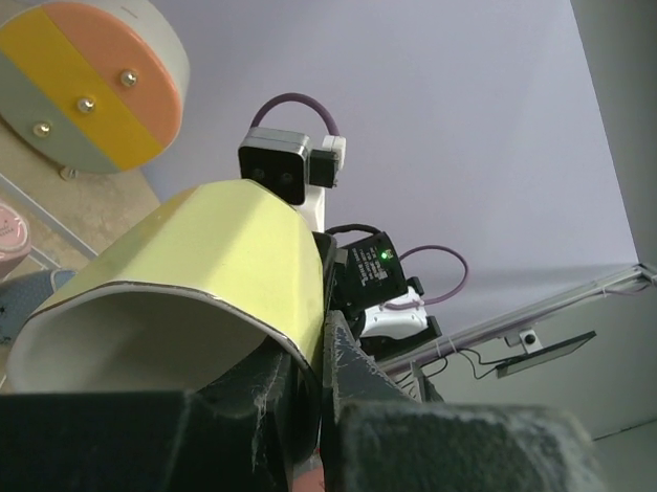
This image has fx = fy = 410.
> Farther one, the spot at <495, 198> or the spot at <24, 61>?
the spot at <495, 198>
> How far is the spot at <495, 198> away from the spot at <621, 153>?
approx. 296 millimeters
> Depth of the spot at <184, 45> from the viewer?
approx. 839 millimeters
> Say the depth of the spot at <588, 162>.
approx. 850 millimeters
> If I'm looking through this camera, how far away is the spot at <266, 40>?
approx. 826 millimeters
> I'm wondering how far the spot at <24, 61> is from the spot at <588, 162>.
approx. 1001 millimeters
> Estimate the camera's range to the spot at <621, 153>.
approx. 880 millimeters
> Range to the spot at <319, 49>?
approx. 824 millimeters
